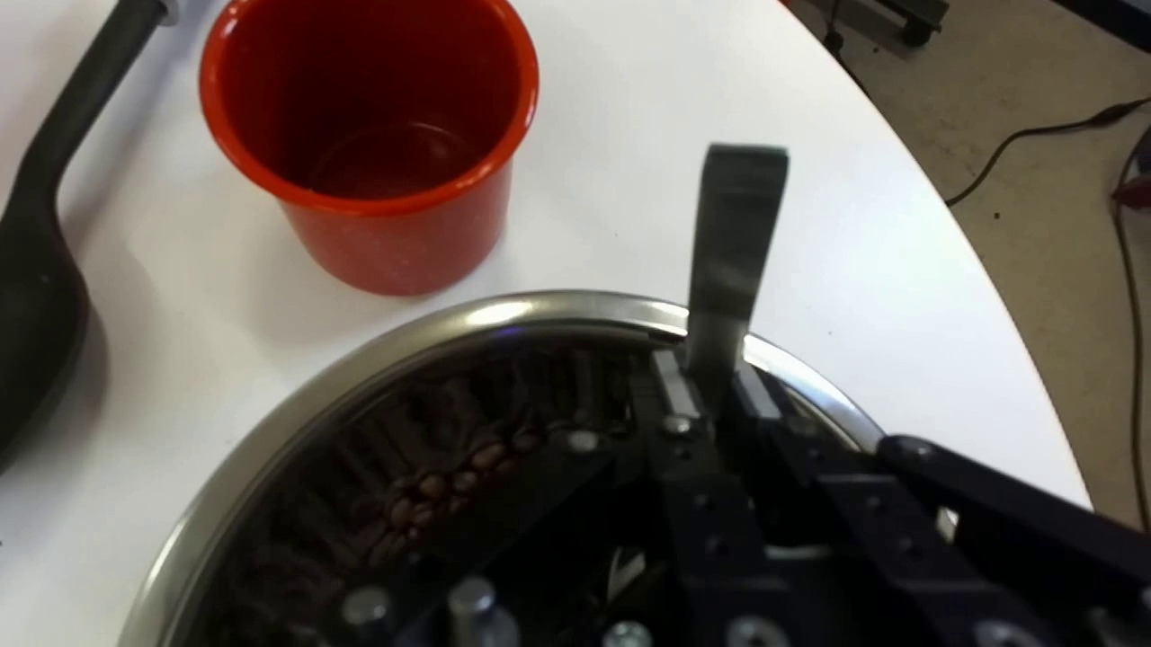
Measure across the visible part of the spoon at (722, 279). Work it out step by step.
Physical size ≈ 1.4 cm
Edges: (690, 275), (760, 285)
Apparent size = √((760 - 690)² + (285 - 275)²) = 71 px
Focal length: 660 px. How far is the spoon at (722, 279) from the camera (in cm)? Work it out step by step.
Distance = focal length · physical size / apparent size = 660 · 1.4 / 71 = 13.0 cm
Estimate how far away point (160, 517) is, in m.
0.22
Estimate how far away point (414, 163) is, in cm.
26.7
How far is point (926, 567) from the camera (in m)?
0.09
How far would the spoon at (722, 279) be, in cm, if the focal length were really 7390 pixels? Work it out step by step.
Distance = focal length · physical size / apparent size = 7390 · 1.4 / 71 = 145.7 cm
